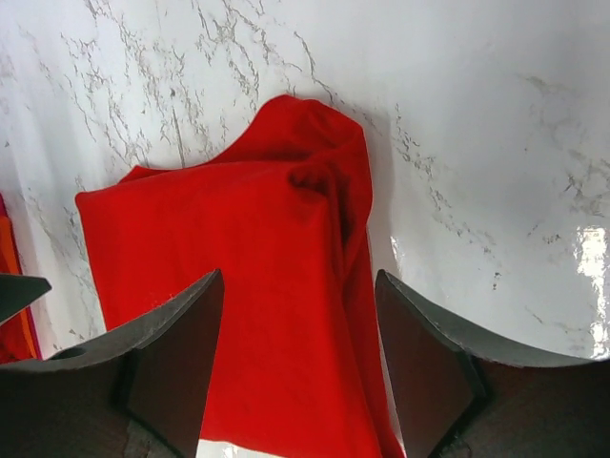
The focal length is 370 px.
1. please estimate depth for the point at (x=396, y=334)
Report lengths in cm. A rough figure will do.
Estimated at 12cm.
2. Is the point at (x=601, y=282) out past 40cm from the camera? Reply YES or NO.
NO.
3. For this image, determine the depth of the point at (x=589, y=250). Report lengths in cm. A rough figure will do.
Looks like 15cm.
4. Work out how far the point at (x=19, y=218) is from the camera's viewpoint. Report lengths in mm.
Close to 445mm.
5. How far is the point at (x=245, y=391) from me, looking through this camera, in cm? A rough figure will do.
I'd say 25cm.
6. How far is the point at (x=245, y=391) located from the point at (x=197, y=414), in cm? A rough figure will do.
Estimated: 15cm.
